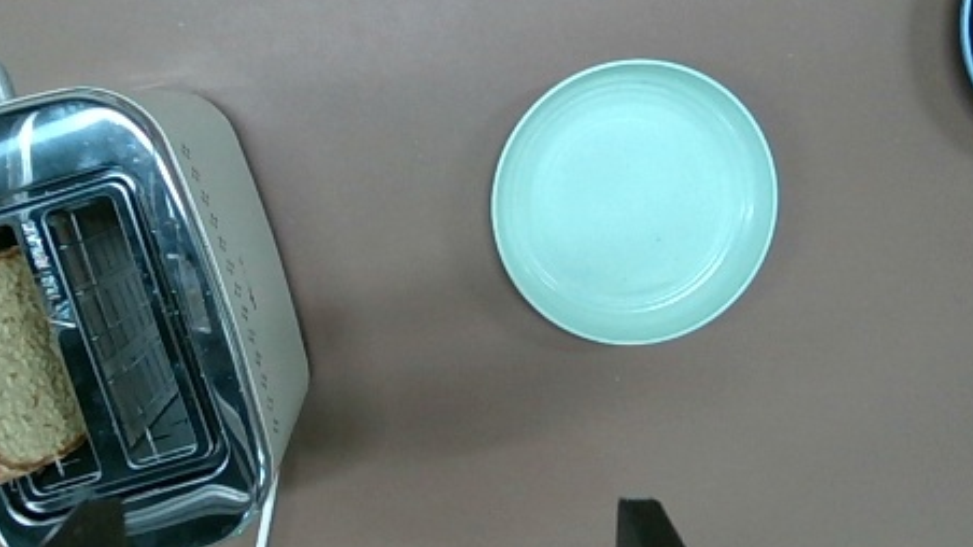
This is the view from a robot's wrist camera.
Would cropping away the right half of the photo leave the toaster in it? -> yes
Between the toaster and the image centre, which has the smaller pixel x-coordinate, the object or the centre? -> the object
